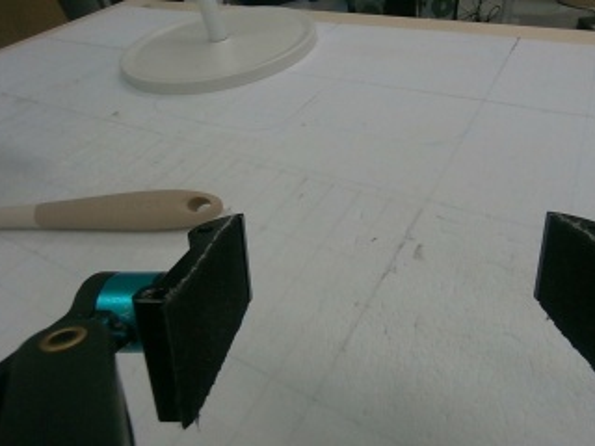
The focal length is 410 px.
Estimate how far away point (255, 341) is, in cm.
18.0
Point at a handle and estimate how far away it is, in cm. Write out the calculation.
Pixel: (153, 209)
Opposite edges: (90, 197), (90, 229)
Span in pixels = 229 − 197 = 32 px
True span ≈ 1.9 cm
Distance = focal length × true span / span in pixels = 410 × 1.9 / 32 = 24.3 cm
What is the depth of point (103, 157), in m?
0.306
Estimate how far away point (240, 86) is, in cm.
37.0
